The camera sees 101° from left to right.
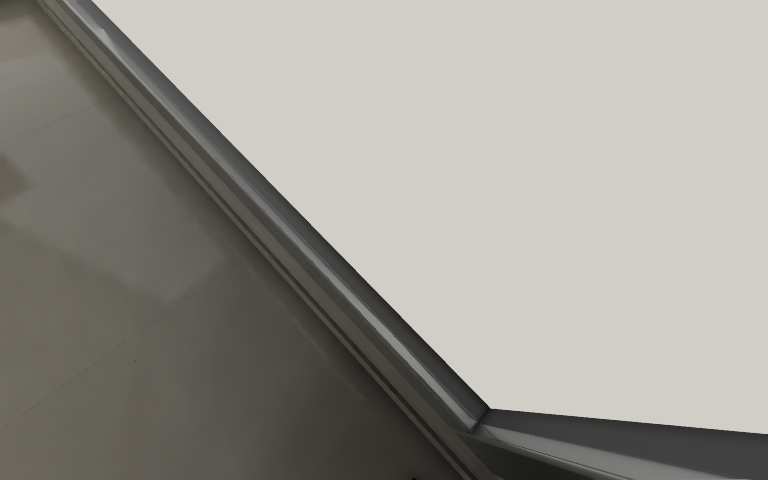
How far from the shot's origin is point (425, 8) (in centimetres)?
7.0

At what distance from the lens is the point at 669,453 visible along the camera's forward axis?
8.9 centimetres

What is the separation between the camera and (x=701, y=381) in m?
0.078

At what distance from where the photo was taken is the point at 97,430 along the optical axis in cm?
53.6

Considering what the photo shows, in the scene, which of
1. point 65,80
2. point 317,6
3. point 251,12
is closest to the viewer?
point 317,6

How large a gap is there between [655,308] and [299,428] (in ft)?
2.072

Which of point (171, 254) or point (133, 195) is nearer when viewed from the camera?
point (171, 254)

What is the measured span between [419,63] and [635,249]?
2.61 inches

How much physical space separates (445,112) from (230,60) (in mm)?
141

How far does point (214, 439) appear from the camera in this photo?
0.550m

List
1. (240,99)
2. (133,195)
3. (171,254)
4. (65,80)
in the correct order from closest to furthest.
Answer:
(240,99)
(171,254)
(133,195)
(65,80)

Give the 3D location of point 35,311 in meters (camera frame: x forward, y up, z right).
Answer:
(0.603, -0.136, -0.661)

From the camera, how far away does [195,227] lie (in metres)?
0.714

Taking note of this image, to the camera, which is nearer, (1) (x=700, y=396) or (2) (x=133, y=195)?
(1) (x=700, y=396)

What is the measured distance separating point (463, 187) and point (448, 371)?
0.161 metres

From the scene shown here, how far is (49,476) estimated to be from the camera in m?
0.504

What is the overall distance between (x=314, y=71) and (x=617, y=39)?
9.6cm

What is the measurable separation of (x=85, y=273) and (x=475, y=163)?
0.844m

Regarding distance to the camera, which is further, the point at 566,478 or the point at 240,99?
the point at 240,99

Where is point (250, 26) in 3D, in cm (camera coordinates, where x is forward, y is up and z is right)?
(13.0, 8.7, -5.5)

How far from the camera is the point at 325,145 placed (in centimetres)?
14.7

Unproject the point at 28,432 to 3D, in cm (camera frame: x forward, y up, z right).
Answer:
(52.4, -31.7, -58.6)

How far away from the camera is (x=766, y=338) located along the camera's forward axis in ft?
0.201
